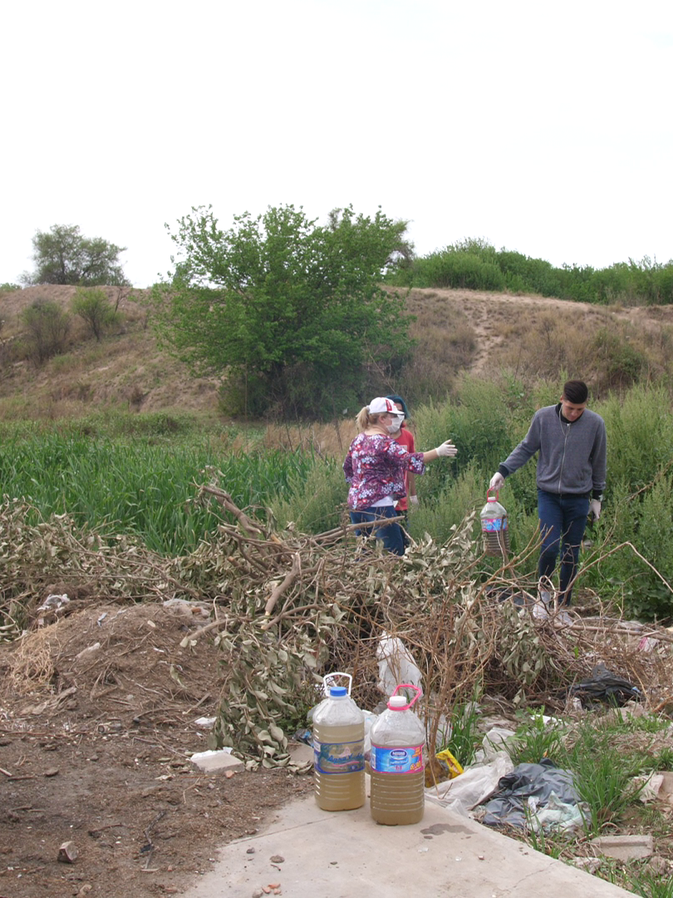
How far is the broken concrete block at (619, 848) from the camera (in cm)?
326.0
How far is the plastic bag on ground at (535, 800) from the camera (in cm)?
353.5
